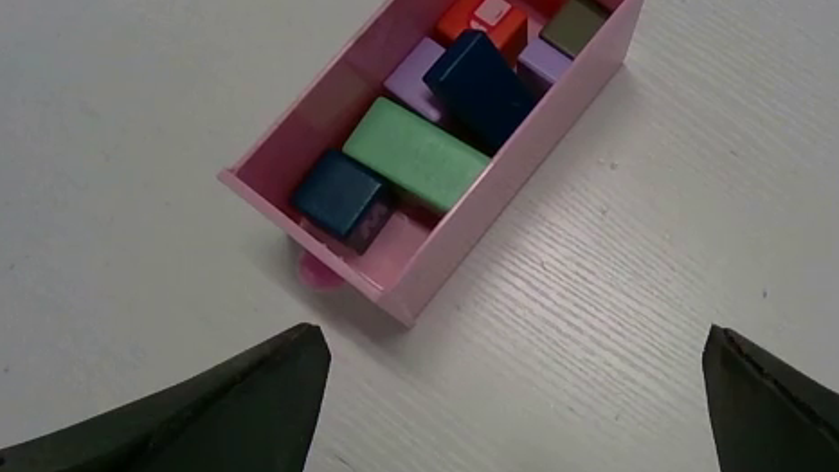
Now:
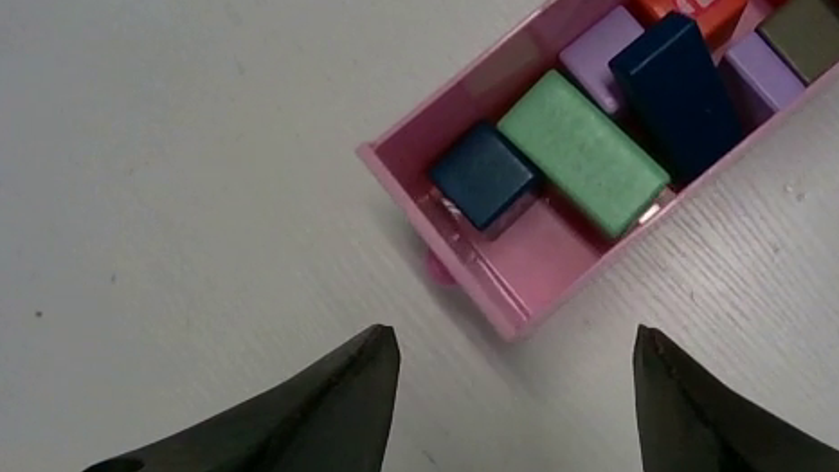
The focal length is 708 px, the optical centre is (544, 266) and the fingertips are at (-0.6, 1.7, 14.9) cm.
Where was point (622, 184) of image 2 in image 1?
[456, 176]
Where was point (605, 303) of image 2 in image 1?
[469, 286]
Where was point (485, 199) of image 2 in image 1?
[343, 211]
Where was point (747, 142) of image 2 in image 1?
[537, 112]
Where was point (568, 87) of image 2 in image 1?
[396, 108]
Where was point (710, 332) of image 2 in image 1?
[565, 291]
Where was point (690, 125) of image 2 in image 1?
[501, 115]
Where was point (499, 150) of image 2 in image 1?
[349, 170]
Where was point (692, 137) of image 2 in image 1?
[504, 125]
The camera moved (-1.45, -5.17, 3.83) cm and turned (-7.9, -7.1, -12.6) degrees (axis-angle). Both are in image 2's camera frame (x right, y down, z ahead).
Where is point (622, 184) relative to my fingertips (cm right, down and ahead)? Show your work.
Match in image 1: (456, 176)
Lens distortion: small
Without the rotation = (456, 176) rotated by (7.9, 7.1, 12.6) degrees = (575, 68)
Parallax in y = 68 - 184 = -116 px
Pixels from centre = 68 - 266 = -198 px
Depth = (focal length · move down - pixels from centre · move ahead) / parallax = (708 · (-5.17) - (-198) · 3.83) / (-116) = (-3660.36 - (-758.34)) / (-116) = -2902.02 / (-116) = 25.0 cm
Right of the camera = (x - centre x) · depth / focal length = (622 - 544) · 25.0 / 708 = 2.8 cm
Down from the camera = (y - centre y) · depth / focal length = (184 - 266) · 25.0 / 708 = -2.9 cm
Offset = (right, down, depth) - fingertips = (2.8, -2.9, 25.0) - (-0.6, 1.7, 14.9) = (3.4, -4.6, 10.1) cm
Between the fingers? no
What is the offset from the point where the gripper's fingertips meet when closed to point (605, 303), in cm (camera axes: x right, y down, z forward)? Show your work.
Match in image 1: (469, 286)
Lens distortion: small
Without the rotation = (469, 286) rotated by (7.9, 7.1, 12.6) degrees = (564, 182)
Parallax in y = 182 - 303 = -121 px
Pixels from centre = 182 - 266 = -84 px
Depth = (focal length · move down - pixels from centre · move ahead) / parallax = (708 · (-5.17) - (-84) · 3.83) / (-121) = (-3660.36 - (-321.72)) / (-121) = -3338.64 / (-121) = 27.6 cm
Right of the camera = (x - centre x) · depth / focal length = (605 - 544) · 27.6 / 708 = 2.4 cm
Down from the camera = (y - centre y) · depth / focal length = (303 - 266) · 27.6 / 708 = 1.4 cm
Offset = (right, down, depth) - fingertips = (2.4, 1.4, 27.6) - (-0.6, 1.7, 14.9) = (3.0, -0.3, 12.7) cm
Between the fingers? no
